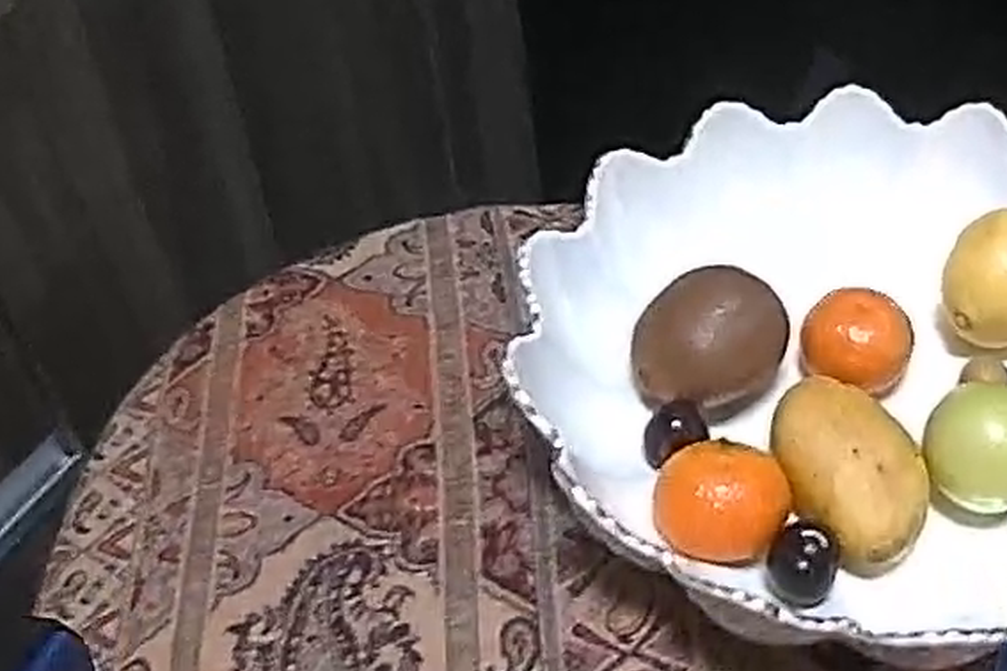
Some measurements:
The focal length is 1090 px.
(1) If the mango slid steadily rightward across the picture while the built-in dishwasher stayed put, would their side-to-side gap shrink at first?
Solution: Yes.
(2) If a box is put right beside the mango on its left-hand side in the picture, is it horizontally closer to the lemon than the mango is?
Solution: No.
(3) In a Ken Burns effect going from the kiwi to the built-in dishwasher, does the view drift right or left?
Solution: Right.
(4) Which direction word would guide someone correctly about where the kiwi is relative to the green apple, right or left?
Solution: Left.
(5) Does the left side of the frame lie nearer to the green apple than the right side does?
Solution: No.
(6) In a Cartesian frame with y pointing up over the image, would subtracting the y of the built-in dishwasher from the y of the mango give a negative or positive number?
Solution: Negative.
